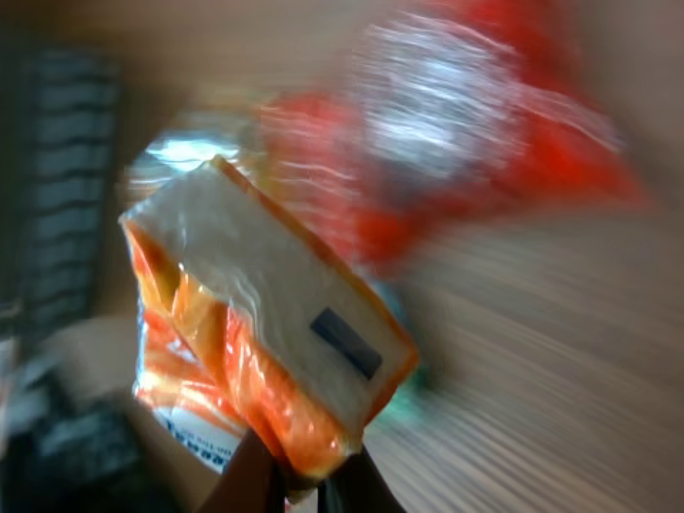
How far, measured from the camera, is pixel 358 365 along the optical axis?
0.238 ft

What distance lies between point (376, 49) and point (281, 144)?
0.079m

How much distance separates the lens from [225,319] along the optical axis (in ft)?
0.242

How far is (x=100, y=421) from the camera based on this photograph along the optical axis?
482 millimetres

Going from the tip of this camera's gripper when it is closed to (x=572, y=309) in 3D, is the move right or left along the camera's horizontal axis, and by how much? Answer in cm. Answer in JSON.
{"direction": "right", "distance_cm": 10.0}

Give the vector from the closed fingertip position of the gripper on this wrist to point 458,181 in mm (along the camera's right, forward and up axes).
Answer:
(56, 102, 66)

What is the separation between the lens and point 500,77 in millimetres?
184

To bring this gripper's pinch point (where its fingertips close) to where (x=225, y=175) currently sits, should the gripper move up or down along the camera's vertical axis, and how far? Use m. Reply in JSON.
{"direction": "up", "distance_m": 0.050}

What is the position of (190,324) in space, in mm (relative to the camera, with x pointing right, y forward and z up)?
(-25, 75, -11)

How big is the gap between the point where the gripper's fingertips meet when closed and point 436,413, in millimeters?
154

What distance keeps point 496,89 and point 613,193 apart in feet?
0.194

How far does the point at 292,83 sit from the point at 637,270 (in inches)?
9.30

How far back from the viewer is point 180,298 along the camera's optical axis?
2.99 inches

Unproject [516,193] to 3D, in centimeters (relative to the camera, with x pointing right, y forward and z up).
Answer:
(6.6, 18.3, 2.4)

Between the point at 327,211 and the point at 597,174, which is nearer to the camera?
the point at 597,174

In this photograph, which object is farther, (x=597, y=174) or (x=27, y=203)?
(x=27, y=203)

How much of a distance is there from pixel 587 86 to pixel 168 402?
7.54 inches

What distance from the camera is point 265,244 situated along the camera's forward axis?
79mm

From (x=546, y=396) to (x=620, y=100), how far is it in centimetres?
12.0

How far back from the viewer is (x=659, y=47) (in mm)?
175

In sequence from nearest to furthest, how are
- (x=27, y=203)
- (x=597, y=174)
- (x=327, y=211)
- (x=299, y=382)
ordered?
(x=299, y=382) < (x=597, y=174) < (x=327, y=211) < (x=27, y=203)

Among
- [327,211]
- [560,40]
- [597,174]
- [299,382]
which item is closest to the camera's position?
[299,382]

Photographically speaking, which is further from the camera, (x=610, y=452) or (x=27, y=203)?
(x=27, y=203)

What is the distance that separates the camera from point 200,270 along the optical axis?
0.074 meters

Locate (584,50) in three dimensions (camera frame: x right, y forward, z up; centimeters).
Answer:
(9.6, 19.2, 8.2)

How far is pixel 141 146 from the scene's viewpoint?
0.502 meters

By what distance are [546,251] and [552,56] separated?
76mm
